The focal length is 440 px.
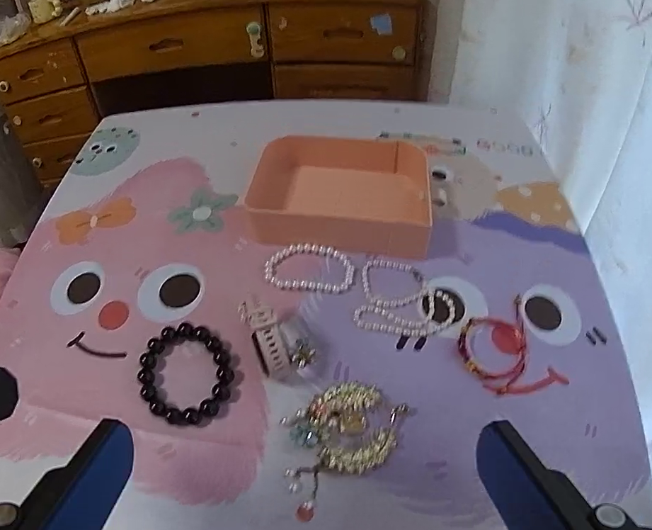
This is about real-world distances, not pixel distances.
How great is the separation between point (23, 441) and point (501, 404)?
419mm

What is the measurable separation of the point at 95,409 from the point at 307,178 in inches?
13.07

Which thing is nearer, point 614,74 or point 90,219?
point 614,74

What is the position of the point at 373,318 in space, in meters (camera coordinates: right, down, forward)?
(0.042, 0.046, 0.376)

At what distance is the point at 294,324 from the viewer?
0.37m

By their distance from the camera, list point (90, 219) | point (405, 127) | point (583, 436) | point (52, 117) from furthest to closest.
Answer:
point (52, 117), point (405, 127), point (90, 219), point (583, 436)

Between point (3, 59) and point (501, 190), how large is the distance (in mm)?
1242

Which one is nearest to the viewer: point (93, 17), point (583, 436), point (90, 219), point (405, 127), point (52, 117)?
point (583, 436)

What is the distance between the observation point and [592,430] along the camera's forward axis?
0.30m

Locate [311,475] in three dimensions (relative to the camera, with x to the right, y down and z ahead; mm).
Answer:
(-9, 153, 291)

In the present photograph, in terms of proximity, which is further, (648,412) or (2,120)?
(2,120)

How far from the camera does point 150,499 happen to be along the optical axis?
0.28 metres

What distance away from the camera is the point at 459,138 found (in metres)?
0.55

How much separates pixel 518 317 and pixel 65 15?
128.4cm

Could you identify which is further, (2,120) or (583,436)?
(2,120)

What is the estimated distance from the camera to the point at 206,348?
0.36m

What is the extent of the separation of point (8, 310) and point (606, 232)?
0.65m

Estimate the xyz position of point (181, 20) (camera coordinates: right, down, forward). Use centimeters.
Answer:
(-32.1, -56.9, 84.5)

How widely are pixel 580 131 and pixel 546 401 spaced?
1.037ft

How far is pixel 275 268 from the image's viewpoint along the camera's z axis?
41.1 centimetres

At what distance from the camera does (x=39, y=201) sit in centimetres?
130.3

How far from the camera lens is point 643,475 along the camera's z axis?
0.27m

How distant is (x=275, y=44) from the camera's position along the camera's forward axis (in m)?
0.91
